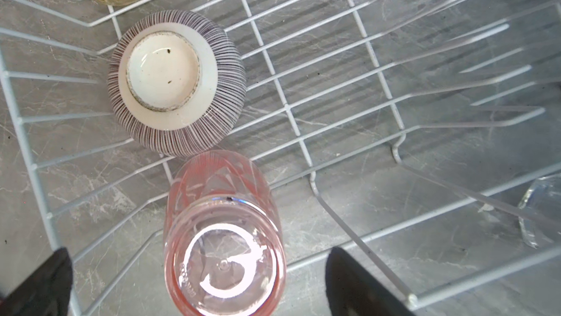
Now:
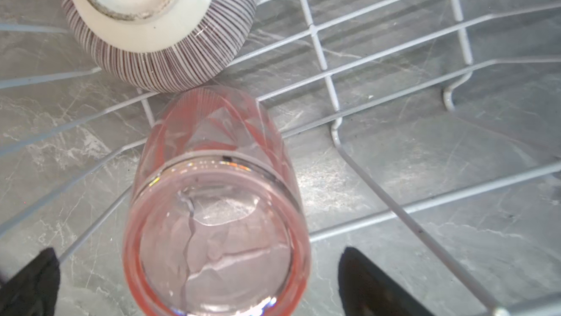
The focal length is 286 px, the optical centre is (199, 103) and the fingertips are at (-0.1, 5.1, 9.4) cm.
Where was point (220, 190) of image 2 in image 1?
[224, 220]
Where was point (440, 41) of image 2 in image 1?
[383, 111]
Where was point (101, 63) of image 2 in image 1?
[137, 138]
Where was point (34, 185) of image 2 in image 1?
[71, 238]
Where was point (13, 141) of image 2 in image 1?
[56, 199]
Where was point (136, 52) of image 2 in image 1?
[164, 130]
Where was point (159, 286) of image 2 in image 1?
[187, 296]
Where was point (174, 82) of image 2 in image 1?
[189, 149]
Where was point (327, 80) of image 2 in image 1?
[301, 143]
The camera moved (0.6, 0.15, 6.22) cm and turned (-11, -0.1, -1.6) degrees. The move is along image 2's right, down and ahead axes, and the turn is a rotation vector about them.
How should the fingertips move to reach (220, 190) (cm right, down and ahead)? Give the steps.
Match in image 1: (224, 220)
Lens distortion: small, but non-square pixels can throw off triangulation
Depth ≈ 8.9 cm
Right of the camera ≈ 0.7 cm
Down from the camera ≈ 2.5 cm
Offset = (right, down, depth) − fingertips = (0.7, 2.5, 8.9) − (-0.1, 5.1, 9.4) = (0.8, -2.6, -0.5) cm
Between the fingers? no
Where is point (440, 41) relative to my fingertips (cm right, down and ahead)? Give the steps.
Match in image 1: (383, 111)
Lens distortion: small
With the camera's turn undone = (383, 111) rotated by (11, 0.1, 1.6) degrees = (386, 61)
Disparity in x = 386 − 440 = -54 px
Pixels from centre = 386 − 199 = 187 px
Depth = (focal length × move right − pixels from centre × move ahead) / disparity = (286 × 0.6 − 187 × 6.22) / (-54) = (171.6 − 1163.14) / (-54) = -991.54 / (-54) = 18.4 cm
Right of the camera ≈ 15.6 cm
Down from the camera ≈ -3.7 cm
Offset = (right, down, depth) − fingertips = (15.6, -3.7, 18.4) − (-0.1, 5.1, 9.4) = (15.7, -8.8, 9.0) cm
Between the fingers? no
